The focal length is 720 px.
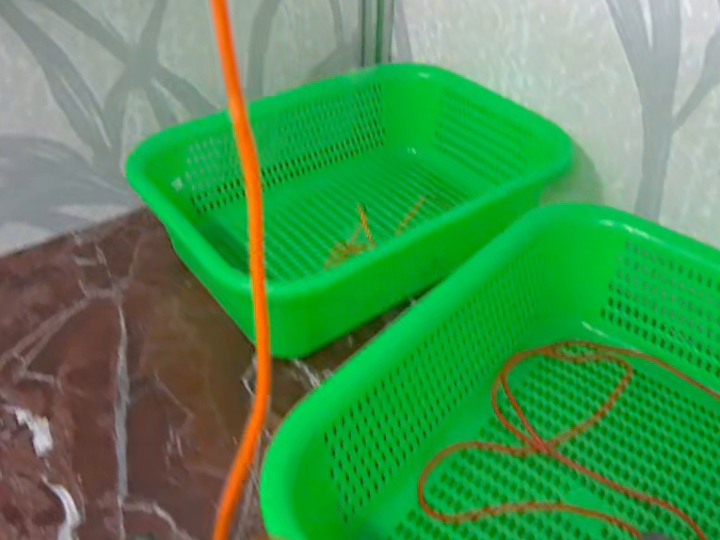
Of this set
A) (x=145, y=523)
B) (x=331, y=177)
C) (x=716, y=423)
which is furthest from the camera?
(x=331, y=177)

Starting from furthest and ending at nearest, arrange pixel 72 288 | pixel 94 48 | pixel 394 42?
pixel 394 42 → pixel 94 48 → pixel 72 288

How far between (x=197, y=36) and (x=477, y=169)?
1.088 feet

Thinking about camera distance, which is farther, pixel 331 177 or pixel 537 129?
pixel 331 177

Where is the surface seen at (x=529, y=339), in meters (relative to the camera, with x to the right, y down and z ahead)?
(0.137, 0.049, 0.593)

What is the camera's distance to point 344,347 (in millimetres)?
602

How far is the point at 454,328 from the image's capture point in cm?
51.0

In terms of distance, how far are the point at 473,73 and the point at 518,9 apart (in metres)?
0.101

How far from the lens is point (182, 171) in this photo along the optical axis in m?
0.687

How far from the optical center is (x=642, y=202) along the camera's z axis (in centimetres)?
66.2

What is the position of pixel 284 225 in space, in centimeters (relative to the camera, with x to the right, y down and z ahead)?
(-7.5, -4.5, 72.2)

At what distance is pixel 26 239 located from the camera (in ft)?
2.525

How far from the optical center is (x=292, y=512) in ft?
1.255

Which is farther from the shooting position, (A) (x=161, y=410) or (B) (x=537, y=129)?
(B) (x=537, y=129)

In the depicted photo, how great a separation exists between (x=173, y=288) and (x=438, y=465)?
0.931 feet

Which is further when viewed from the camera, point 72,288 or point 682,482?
point 72,288

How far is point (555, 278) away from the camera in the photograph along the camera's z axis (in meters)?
0.595

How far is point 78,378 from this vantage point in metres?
0.579

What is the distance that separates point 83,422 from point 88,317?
0.108 m

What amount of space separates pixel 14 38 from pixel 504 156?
48.8cm

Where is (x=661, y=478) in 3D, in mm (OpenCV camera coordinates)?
(205, 128, 506)

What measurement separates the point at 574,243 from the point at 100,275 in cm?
41.8

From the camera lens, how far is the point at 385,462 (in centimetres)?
48.4
